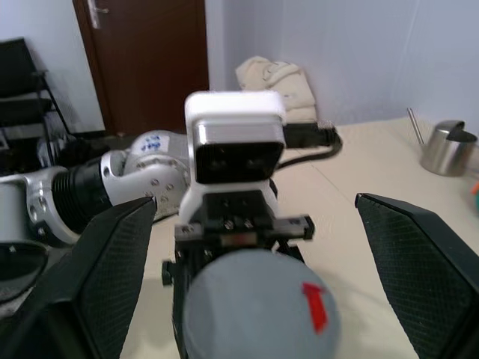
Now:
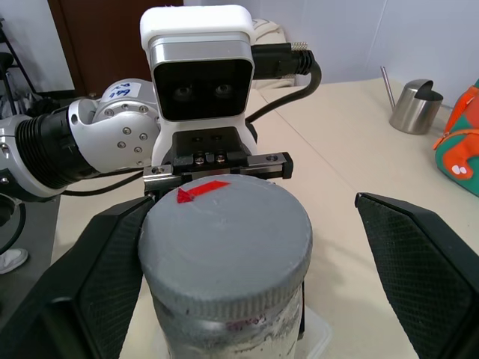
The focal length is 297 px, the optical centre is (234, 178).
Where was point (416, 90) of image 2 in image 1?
[447, 131]
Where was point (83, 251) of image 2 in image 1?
on the gripper
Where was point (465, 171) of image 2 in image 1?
out of view
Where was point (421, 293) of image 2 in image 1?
on the gripper
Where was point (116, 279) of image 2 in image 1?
on the gripper
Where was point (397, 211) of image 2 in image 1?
on the gripper
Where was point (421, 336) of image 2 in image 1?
on the gripper
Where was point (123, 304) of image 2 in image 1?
on the gripper
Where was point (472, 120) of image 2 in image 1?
out of view
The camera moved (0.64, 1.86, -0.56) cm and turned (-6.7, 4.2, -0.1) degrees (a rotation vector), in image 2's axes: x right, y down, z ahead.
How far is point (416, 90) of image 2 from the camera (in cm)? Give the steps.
In image 1: (447, 131)
Lens distortion: small
Without the rotation = (447, 131) rotated by (6.7, -4.2, 0.1) degrees = (420, 98)
Parallax in y = 98 - 90 = 8 px, too small to triangulate
Estimated depth ≈ 55.4 cm
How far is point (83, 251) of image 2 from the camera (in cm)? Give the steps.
In image 1: it moves with the camera, so can't triangulate
Estimated depth ≈ 6.4 cm
